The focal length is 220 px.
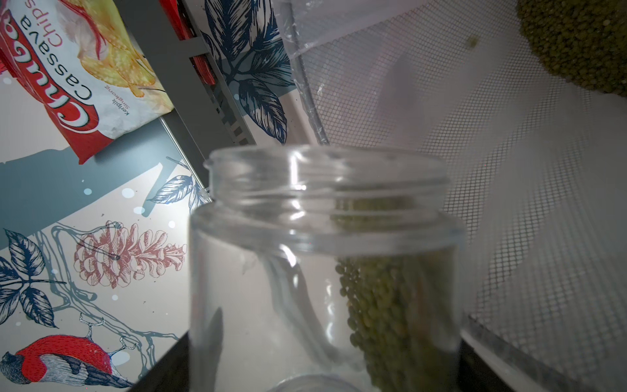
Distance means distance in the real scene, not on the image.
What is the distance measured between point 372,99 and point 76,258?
51.5cm

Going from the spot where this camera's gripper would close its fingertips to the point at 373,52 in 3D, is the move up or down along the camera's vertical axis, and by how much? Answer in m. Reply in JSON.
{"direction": "up", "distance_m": 0.159}

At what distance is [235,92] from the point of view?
0.390m

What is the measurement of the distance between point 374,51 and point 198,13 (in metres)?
0.334

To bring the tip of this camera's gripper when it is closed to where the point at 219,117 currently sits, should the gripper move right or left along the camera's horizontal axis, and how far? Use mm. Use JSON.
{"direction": "left", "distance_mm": 100}

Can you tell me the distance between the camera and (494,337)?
0.350 ft

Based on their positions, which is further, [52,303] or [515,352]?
[52,303]

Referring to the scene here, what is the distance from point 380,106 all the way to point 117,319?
1.785 ft

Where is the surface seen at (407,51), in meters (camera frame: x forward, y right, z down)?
(0.193, 0.084, -0.115)

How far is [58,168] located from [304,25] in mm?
442

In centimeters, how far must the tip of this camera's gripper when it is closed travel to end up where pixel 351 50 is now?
17.6

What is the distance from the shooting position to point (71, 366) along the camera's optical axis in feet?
1.278

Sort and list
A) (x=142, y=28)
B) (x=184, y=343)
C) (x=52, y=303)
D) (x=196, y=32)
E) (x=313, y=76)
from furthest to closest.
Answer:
1. (x=52, y=303)
2. (x=196, y=32)
3. (x=142, y=28)
4. (x=313, y=76)
5. (x=184, y=343)

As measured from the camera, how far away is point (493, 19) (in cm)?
20.6

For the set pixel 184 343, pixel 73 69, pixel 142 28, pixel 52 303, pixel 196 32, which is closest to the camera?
pixel 184 343

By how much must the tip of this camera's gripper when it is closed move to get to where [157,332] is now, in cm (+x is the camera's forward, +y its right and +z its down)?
(32.3, -29.5, 20.1)

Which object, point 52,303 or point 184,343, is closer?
point 184,343

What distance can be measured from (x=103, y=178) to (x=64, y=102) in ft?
0.415

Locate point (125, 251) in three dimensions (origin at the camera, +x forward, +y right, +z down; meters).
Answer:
(0.386, -0.328, 0.099)

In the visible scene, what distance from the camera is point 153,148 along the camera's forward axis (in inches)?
14.67

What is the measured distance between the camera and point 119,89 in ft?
0.885

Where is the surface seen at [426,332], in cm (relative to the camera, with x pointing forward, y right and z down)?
(7.6, 4.0, 4.6)

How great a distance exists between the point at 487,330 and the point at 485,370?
68 millimetres

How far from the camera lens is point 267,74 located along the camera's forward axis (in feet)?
1.310

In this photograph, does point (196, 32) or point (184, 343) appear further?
point (196, 32)

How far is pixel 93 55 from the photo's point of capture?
248mm

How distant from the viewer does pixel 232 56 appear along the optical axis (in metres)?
0.379
